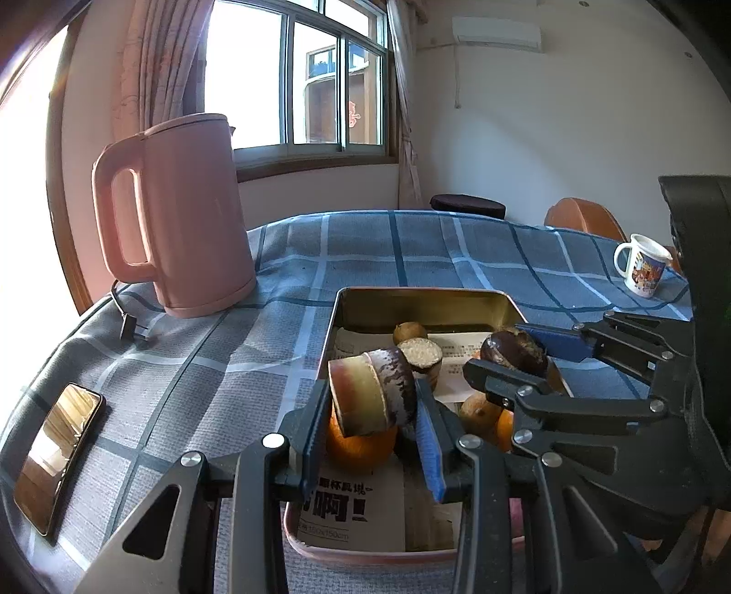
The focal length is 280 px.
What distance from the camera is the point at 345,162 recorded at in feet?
5.264

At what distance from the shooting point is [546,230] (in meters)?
0.426

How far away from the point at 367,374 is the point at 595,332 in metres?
0.129

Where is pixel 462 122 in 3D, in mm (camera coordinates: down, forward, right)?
(-1736, 2000, 847)

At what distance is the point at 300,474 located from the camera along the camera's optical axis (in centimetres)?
6.8

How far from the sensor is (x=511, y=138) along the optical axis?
1.859 meters

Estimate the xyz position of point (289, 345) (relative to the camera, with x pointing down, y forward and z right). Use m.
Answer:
(0.027, 0.240, -0.069)

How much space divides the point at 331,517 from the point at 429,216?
1.386ft

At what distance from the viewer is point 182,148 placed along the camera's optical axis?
0.202 meters

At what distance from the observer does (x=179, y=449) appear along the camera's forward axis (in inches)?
5.42

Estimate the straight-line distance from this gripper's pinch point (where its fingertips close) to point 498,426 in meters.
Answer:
0.086

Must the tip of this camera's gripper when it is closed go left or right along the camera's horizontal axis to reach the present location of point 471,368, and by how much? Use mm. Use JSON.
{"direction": "right", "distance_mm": 57}

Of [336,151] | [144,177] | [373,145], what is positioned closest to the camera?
[144,177]

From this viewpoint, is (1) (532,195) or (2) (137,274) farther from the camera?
(1) (532,195)

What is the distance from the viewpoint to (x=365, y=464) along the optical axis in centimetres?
12.2

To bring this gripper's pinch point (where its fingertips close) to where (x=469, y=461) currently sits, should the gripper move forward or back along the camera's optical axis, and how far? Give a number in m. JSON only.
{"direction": "back", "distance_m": 0.061}

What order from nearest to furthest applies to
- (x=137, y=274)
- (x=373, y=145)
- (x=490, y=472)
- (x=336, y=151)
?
(x=490, y=472), (x=137, y=274), (x=336, y=151), (x=373, y=145)

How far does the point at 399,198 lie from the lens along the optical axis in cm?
237.5

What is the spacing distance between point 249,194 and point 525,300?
3.843ft

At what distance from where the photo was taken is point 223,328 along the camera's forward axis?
25.9 centimetres

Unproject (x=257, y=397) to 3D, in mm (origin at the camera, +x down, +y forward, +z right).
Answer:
(60, 188, -80)

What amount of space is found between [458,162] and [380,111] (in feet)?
2.804

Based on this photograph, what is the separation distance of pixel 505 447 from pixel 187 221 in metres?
0.342

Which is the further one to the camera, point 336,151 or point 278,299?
point 336,151

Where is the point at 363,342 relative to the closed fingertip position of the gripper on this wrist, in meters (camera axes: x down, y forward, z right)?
(-0.011, 0.112, -0.003)

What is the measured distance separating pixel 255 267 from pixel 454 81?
2.653 meters

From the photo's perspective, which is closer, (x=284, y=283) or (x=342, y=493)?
(x=342, y=493)
